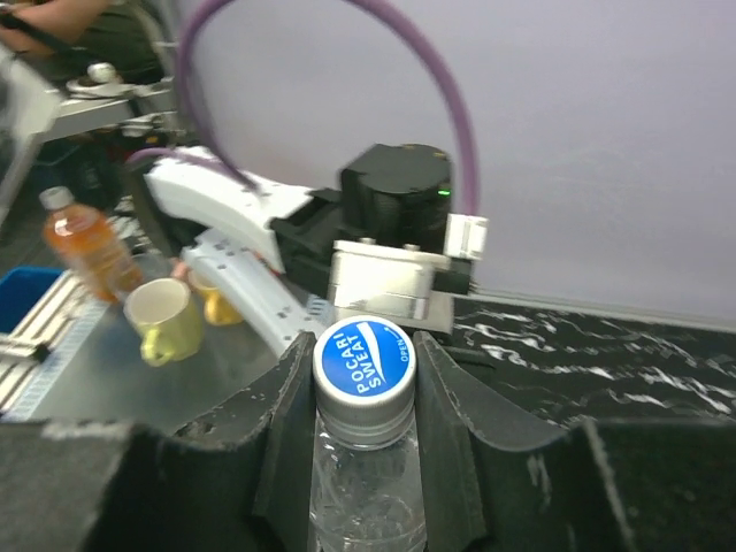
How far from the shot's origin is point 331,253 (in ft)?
1.09

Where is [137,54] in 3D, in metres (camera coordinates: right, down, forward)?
(-0.616, -0.593, 1.166)

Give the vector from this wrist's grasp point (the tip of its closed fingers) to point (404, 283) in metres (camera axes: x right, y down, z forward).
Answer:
(0.015, -0.018, 0.033)

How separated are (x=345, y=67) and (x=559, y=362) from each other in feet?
1.74

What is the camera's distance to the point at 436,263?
19.3 centimetres

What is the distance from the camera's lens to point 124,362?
2.274 feet

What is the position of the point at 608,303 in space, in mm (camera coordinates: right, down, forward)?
(425, 40, 804)

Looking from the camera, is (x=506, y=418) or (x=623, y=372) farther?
(x=623, y=372)

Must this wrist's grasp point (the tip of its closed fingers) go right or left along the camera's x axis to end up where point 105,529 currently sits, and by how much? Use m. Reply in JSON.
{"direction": "left", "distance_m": 0.016}

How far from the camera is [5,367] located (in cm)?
68.8

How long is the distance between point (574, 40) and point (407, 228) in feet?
1.37

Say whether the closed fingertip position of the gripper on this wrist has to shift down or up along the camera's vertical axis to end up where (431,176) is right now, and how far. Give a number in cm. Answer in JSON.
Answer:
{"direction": "up", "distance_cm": 7.8}

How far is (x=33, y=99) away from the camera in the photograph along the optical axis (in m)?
0.43

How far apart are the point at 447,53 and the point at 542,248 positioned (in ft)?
1.17

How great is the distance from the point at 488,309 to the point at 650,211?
11.12 inches

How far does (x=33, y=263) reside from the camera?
1933 millimetres

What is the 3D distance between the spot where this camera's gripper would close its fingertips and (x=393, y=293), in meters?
0.04

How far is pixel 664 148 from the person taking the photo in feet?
1.93

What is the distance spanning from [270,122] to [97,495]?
0.70 meters

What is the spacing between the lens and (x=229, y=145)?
712 millimetres

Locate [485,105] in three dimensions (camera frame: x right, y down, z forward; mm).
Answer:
(150, -232, 593)

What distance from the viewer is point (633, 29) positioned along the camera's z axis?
50.0cm

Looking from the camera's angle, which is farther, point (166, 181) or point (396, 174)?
point (166, 181)

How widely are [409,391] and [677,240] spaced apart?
760mm

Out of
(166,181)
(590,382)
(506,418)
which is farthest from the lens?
(590,382)

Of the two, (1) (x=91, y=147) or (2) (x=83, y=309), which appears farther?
(1) (x=91, y=147)

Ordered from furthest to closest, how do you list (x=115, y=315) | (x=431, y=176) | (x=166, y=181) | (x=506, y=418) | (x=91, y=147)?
(x=91, y=147) > (x=115, y=315) > (x=166, y=181) > (x=431, y=176) > (x=506, y=418)
